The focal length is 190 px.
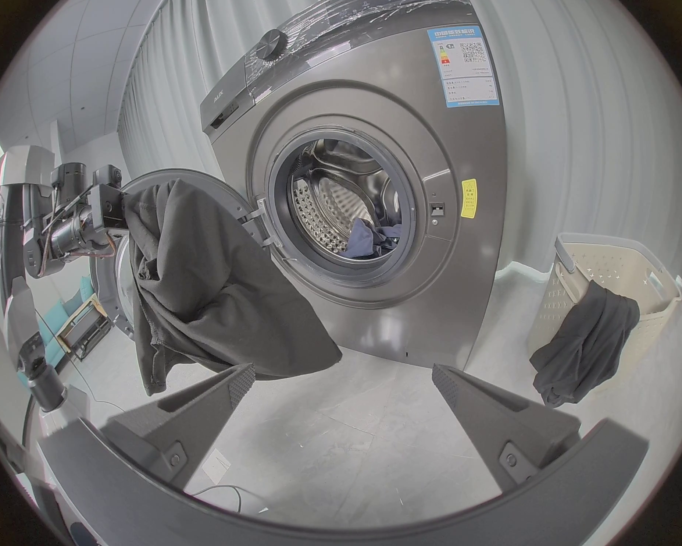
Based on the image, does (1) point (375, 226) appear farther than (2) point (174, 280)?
Yes

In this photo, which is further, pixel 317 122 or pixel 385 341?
pixel 385 341

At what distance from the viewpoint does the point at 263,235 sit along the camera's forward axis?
449mm

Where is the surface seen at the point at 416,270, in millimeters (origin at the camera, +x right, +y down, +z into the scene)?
(137, -4, 336)

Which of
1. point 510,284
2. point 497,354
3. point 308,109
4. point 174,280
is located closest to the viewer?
point 174,280

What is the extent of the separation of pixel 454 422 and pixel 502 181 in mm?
500

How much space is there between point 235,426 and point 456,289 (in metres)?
0.70

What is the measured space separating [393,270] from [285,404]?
0.49 m

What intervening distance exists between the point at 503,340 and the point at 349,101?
0.70 m

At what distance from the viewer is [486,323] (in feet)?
1.70

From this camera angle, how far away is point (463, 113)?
161 mm

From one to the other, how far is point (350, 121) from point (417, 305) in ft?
1.14

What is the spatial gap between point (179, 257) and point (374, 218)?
22.00 inches

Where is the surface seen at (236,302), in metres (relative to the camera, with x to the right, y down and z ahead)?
(-0.126, 0.036, 0.211)

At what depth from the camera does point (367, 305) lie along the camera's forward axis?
441mm

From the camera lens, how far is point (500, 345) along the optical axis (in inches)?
17.69

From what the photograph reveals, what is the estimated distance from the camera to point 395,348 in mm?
474

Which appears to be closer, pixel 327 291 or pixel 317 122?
pixel 317 122

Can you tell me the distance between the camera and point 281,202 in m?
0.42

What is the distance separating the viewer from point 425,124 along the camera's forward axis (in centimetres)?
19.4

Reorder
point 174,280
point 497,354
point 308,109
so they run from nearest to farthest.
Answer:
point 174,280, point 308,109, point 497,354

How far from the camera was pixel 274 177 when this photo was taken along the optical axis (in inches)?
13.99

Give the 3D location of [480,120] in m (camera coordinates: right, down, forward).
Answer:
(0.167, -0.181, 0.156)
